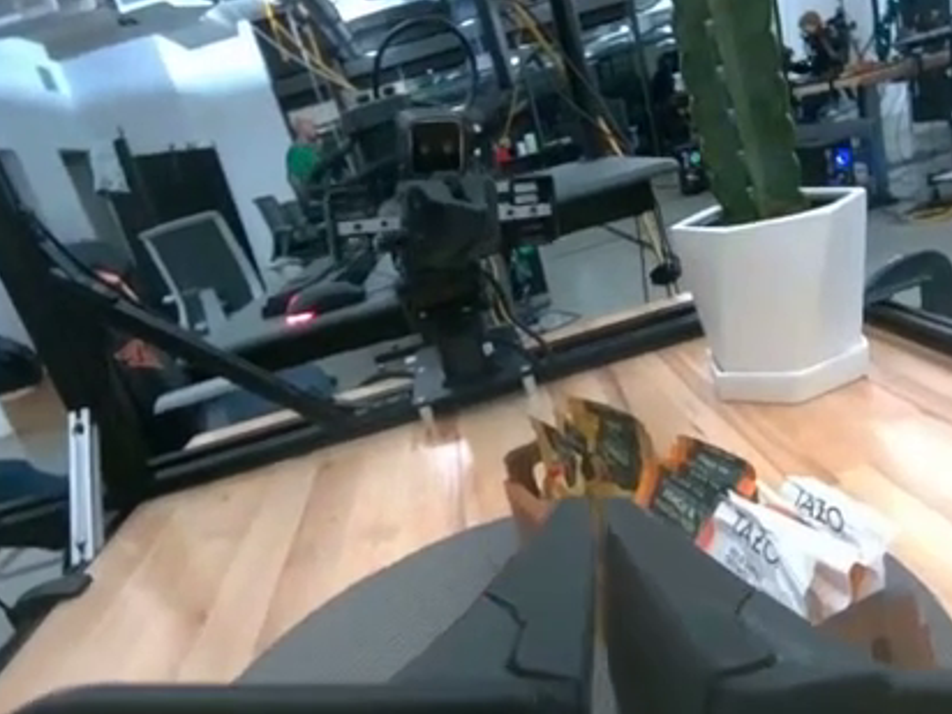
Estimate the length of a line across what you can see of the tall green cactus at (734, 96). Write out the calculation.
True span ≈ 6.7 cm
Edges: (692, 105), (787, 87)
Span in pixels = sqrt((787 - 692)^2 + (105 - 87)^2) = 97 px
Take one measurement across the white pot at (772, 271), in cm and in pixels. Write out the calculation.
True span ≈ 13.7 cm
Edges: (769, 220), (801, 400)
Span in pixels = sqrt((801 - 769)^2 + (400 - 220)^2) = 183 px
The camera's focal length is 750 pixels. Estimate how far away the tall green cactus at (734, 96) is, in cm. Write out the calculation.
Depth = focal length * true span / span in pixels = 750 * 6.7 / 97 = 51.8 cm
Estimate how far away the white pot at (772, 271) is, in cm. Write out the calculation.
Depth = focal length * true span / span in pixels = 750 * 13.7 / 183 = 56.1 cm
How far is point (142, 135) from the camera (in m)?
4.861
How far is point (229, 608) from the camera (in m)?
0.505
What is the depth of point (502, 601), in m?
0.072
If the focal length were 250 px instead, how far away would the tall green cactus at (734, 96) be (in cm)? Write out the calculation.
Depth = focal length * true span / span in pixels = 250 * 6.7 / 97 = 17.3 cm
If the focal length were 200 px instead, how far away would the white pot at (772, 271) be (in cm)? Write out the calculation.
Depth = focal length * true span / span in pixels = 200 * 13.7 / 183 = 15.0 cm
